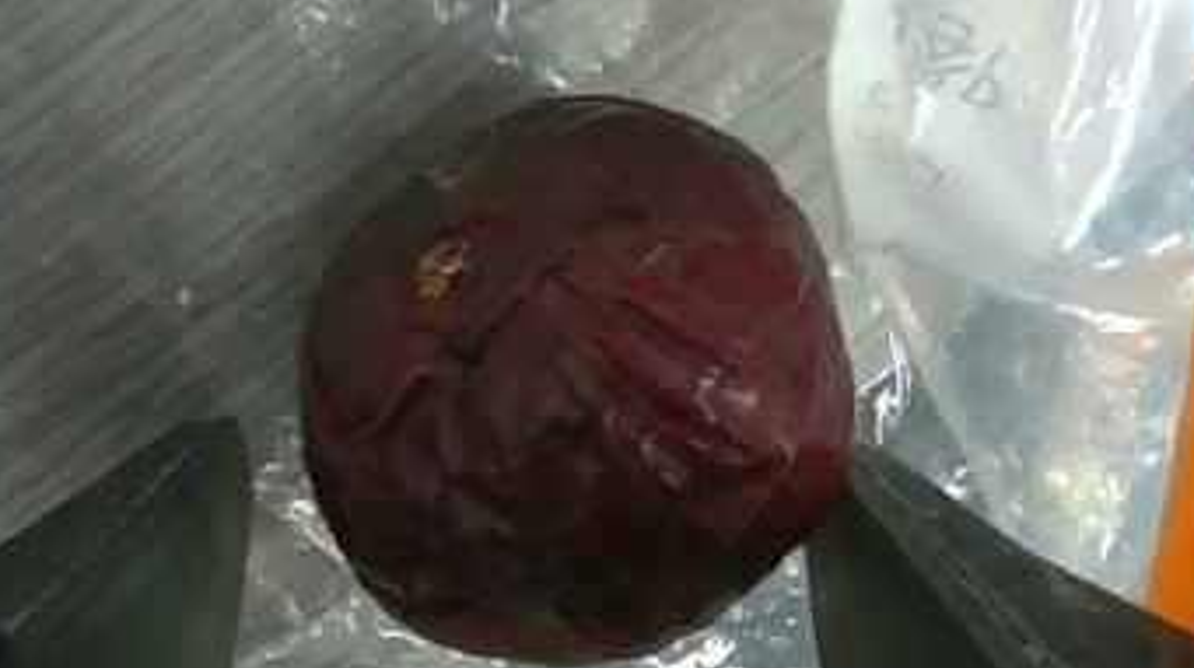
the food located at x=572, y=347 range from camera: 11.5 centimeters
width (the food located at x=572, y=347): 4.7 centimeters
